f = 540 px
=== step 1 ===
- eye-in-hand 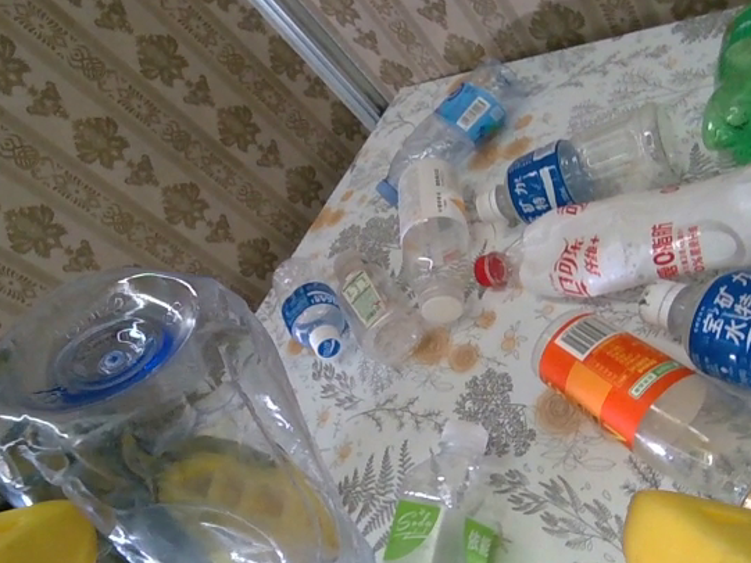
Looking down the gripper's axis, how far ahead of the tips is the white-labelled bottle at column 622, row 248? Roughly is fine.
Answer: 29 cm
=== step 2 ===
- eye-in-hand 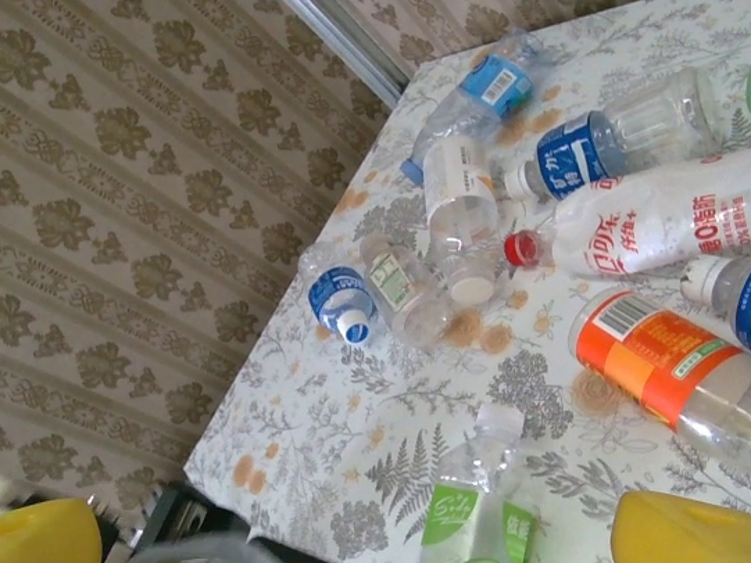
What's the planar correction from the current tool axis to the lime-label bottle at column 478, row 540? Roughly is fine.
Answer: right: 8 cm, down: 19 cm
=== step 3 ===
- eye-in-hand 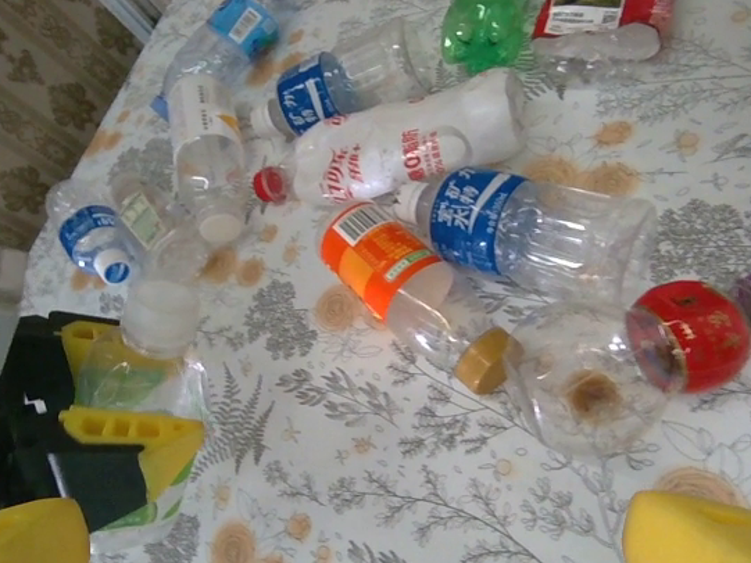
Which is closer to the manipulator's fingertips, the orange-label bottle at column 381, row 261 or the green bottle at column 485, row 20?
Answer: the orange-label bottle
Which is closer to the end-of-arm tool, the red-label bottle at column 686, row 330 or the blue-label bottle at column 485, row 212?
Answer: the red-label bottle
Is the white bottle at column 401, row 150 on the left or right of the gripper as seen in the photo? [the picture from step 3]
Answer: right
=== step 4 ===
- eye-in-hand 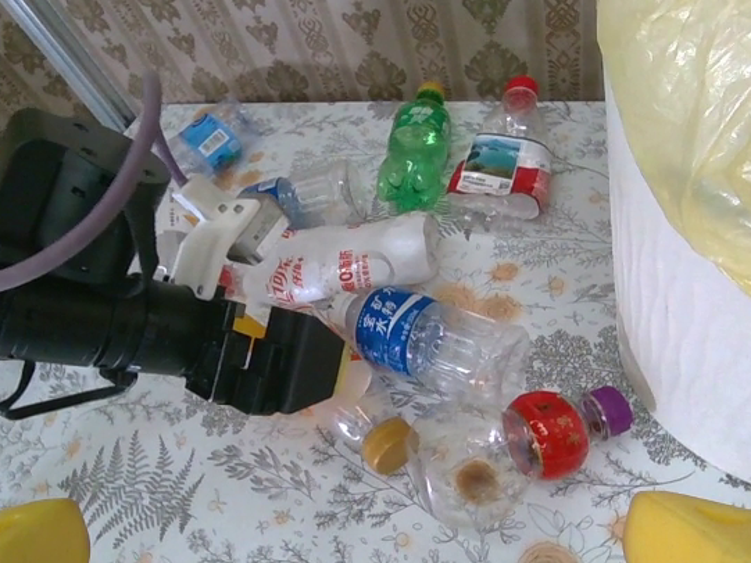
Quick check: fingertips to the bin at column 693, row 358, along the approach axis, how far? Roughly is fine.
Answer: 15 cm
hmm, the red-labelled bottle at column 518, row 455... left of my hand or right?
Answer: right
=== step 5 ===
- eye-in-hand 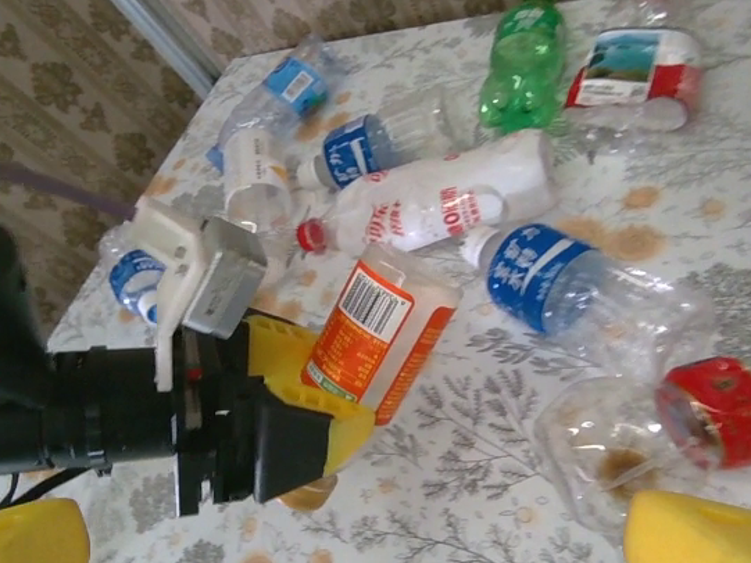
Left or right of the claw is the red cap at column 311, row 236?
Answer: left
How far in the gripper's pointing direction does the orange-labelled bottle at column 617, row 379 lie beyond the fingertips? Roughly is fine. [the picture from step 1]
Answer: 19 cm
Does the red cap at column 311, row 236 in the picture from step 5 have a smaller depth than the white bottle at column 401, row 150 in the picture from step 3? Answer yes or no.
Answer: no
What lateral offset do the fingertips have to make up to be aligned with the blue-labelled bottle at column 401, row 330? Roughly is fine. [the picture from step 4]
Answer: right: 4 cm
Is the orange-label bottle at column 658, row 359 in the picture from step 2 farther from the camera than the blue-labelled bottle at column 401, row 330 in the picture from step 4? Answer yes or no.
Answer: no
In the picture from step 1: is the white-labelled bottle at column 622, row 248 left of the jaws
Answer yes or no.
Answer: no
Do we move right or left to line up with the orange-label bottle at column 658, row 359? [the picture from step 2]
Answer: right
